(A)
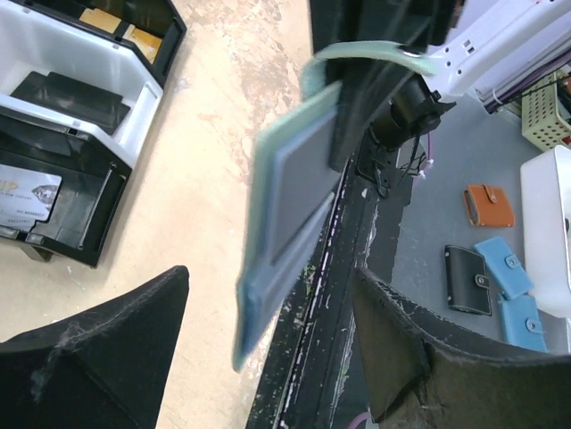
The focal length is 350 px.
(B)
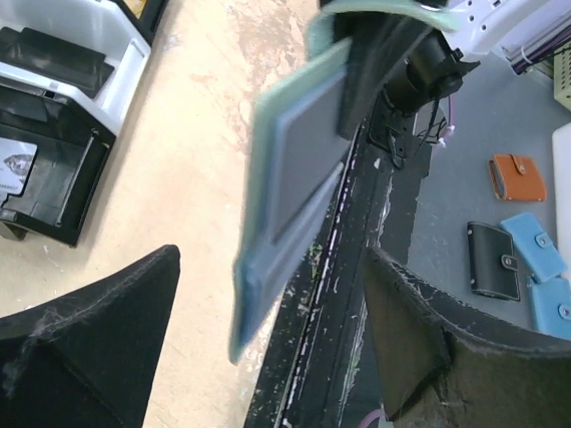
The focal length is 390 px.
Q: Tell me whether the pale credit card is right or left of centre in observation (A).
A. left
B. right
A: A
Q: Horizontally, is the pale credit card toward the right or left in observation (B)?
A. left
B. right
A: A
